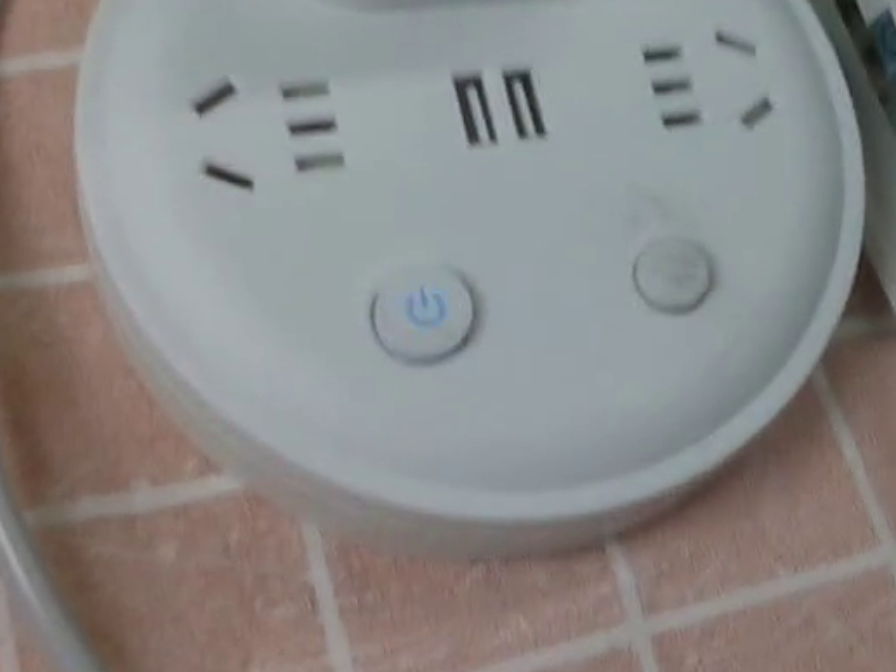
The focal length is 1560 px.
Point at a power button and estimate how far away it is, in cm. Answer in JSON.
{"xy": [424, 311], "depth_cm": 24.4}
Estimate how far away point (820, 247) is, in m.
0.269
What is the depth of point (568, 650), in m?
0.258
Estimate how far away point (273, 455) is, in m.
0.235
